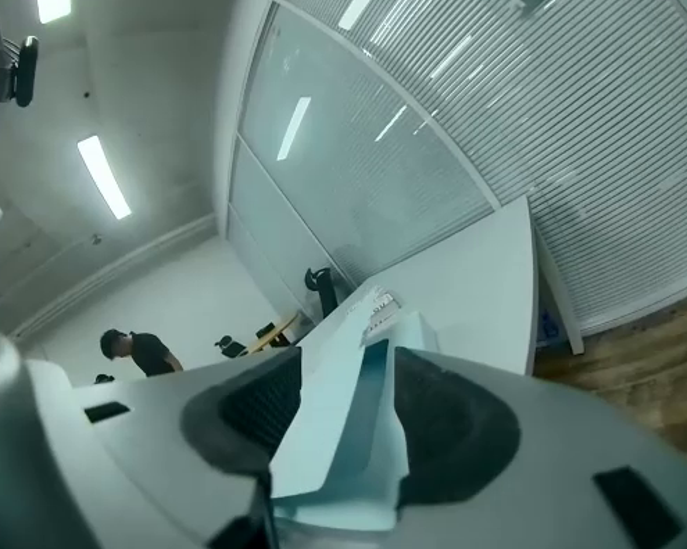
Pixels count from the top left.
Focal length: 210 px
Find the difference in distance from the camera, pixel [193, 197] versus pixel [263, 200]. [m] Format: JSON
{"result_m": 0.90}
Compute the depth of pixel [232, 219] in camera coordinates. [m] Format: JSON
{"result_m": 2.65}
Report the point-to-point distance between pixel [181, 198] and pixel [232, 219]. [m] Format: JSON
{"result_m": 0.96}
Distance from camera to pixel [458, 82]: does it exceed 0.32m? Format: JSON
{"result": true}
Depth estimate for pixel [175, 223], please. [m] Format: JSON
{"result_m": 2.81}
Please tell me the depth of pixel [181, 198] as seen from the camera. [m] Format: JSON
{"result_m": 2.54}
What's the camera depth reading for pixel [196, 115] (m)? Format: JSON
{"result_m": 1.63}
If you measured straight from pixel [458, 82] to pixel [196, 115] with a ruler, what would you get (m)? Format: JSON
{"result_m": 2.58}
